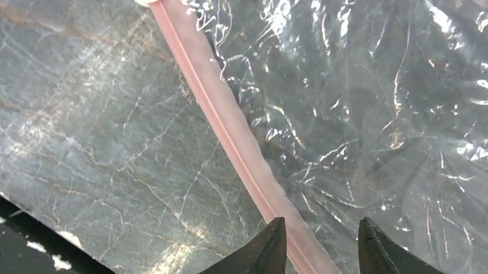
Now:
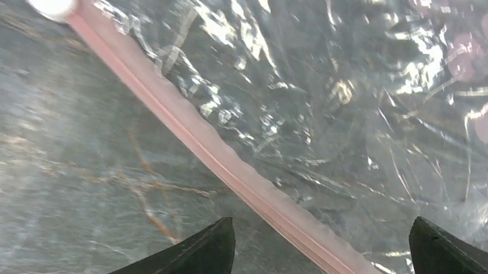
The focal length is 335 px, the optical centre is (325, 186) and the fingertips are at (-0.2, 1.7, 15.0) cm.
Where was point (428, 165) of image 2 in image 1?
[460, 238]
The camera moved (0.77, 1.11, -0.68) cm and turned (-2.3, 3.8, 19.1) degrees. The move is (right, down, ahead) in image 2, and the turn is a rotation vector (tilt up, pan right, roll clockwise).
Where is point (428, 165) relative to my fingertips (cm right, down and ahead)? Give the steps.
Match in image 1: (460, 238)
Lens distortion: small
With the camera's turn undone = (460, 238) rotated by (2.3, -3.8, -19.1) degrees = (442, 181)
Disparity in y = 181 − 165 = 16 px
Pixels from centre = 181 − 186 = -5 px
Depth = (focal length × move down − pixels from centre × move ahead) / disparity = (335 × 1.11 − (-5) × (-0.68)) / 16 = (371.85 − 3.4) / 16 = 368.45 / 16 = 23.0 cm
Right of the camera = (x − centre x) × depth / focal length = (428 − 325) × 23.0 / 335 = 7.1 cm
Down from the camera = (y − centre y) × depth / focal length = (165 − 186) × 23.0 / 335 = -1.4 cm
Offset = (right, down, depth) − fingertips = (7.1, -1.4, 23.0) − (-0.2, 1.7, 15.0) = (7.3, -3.1, 8.0) cm
Between the fingers? no
